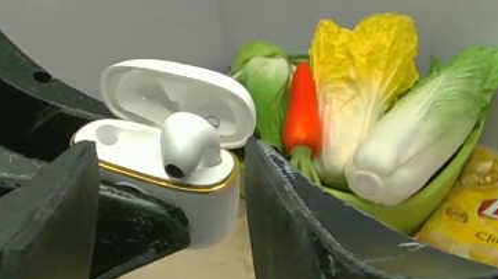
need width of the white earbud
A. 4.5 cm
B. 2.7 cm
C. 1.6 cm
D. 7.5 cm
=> C
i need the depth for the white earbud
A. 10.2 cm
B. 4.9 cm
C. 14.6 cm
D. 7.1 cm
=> C
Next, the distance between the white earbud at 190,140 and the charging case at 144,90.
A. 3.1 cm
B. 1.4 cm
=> A
